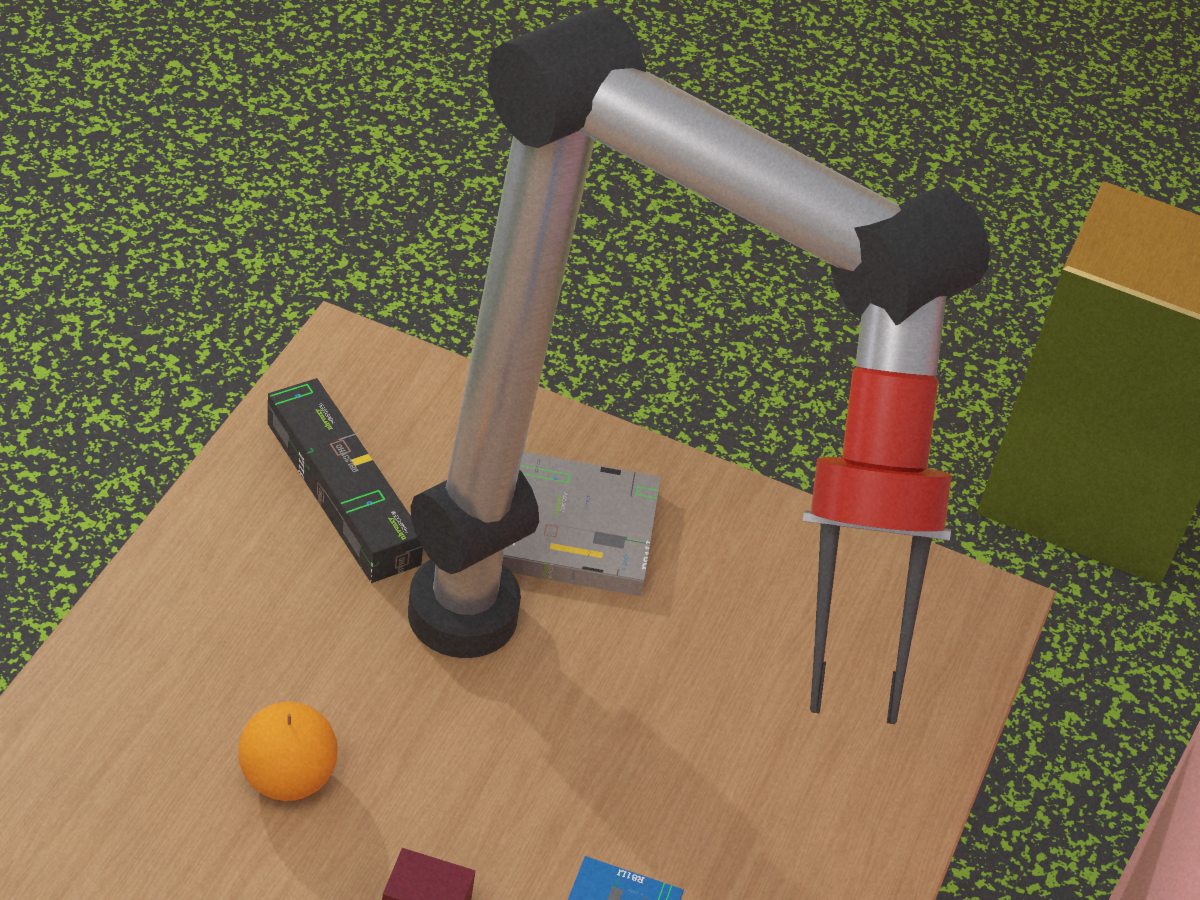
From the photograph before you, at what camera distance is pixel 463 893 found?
63.17 inches

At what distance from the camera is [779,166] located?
54.68 inches

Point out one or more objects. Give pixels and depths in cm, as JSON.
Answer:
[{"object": "box", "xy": [344, 480], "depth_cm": 186.0}]

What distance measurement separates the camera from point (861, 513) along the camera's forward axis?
1.392 m

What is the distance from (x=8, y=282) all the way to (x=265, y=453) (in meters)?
1.223

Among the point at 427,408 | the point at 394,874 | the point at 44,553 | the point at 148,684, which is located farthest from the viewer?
the point at 44,553

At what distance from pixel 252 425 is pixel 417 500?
0.916 ft

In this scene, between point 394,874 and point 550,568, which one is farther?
point 550,568

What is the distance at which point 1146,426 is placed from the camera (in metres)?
2.725

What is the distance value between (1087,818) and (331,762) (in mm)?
1233

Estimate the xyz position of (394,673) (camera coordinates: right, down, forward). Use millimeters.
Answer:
(-160, 174, 1778)

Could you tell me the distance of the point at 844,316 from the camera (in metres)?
3.166

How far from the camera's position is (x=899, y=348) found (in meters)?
1.397

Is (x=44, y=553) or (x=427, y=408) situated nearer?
(x=427, y=408)

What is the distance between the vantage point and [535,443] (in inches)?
77.47

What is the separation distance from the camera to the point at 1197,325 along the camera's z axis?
2602 millimetres

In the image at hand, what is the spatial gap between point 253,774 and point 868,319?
22.62 inches

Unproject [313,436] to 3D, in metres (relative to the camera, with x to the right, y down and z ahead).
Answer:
(-0.237, -0.011, 1.889)
